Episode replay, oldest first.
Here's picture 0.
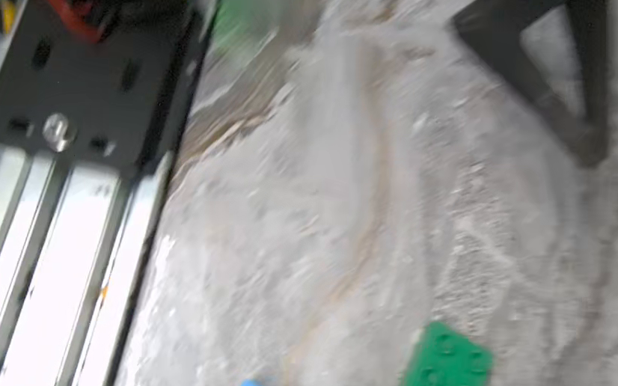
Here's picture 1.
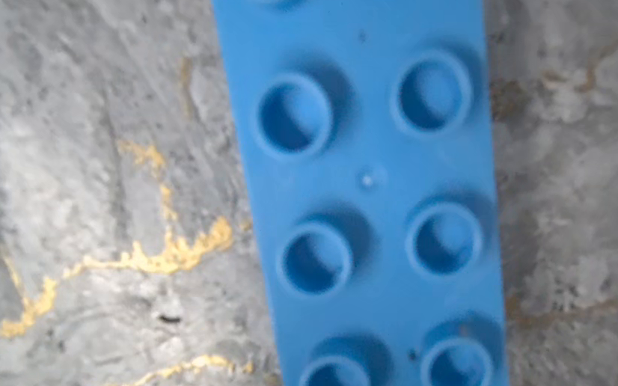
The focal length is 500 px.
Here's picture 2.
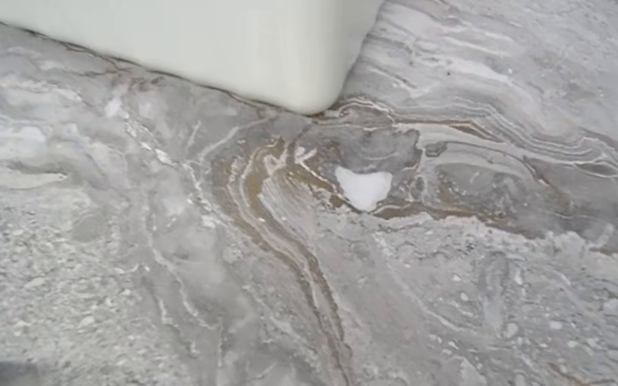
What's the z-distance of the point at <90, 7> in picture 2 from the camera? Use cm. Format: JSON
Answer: {"value_cm": 21.0}
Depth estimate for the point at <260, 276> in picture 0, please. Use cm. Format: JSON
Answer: {"value_cm": 24.9}
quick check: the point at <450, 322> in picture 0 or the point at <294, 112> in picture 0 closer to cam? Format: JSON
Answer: {"value": "point at <450, 322> in picture 0"}
